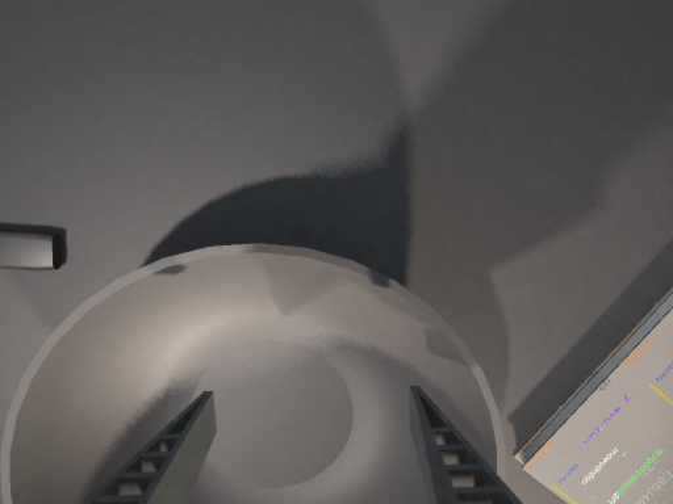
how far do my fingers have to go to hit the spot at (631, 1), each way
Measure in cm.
In the tool frame, the spot at (631, 1) is offset from the fingertips by 12.9 cm right, 14.1 cm up and 7.2 cm forward.
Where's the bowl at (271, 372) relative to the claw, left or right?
Relative to the end effector, the bowl falls on the left.
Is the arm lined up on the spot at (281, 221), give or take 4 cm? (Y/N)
N
